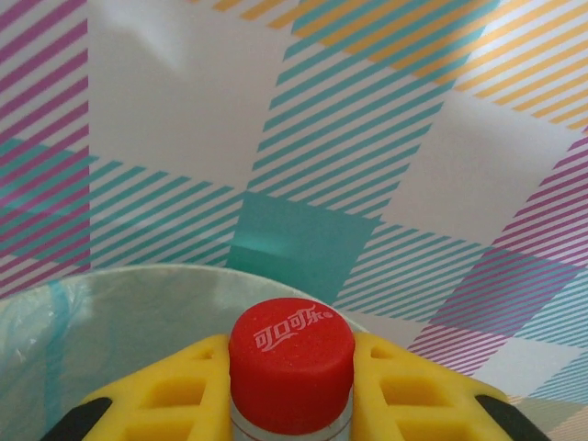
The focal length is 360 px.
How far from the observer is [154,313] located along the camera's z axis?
20.8cm

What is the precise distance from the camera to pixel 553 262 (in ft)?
0.872

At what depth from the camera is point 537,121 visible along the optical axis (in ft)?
0.652

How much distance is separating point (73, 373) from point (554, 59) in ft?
0.996

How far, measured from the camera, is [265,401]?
76mm

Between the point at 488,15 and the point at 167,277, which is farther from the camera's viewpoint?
the point at 167,277

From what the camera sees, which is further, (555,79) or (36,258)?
(36,258)

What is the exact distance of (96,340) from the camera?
0.643ft

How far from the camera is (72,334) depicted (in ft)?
0.607

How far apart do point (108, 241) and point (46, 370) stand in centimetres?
8.0

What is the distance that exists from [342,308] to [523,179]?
152mm

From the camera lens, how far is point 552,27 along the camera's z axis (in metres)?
0.171

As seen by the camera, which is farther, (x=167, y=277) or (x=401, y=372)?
(x=167, y=277)

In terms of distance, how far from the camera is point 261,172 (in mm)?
207

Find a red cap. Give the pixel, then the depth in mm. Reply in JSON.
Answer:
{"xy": [291, 361], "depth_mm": 76}

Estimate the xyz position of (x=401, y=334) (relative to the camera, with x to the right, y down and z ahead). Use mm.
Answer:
(97, 97, 307)

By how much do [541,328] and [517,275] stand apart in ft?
0.276

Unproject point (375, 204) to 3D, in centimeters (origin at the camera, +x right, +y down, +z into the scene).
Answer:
(5.4, -1.1, 22.5)
